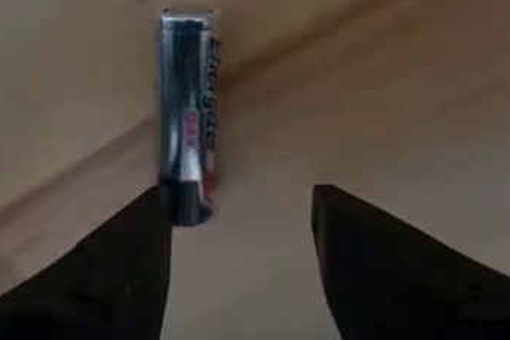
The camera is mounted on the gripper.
distance from camera to the silver battery at x=188, y=112	103 millimetres
the silver battery at x=188, y=112 end-to-end length	49 millimetres
the silver battery at x=188, y=112 - width	13 millimetres
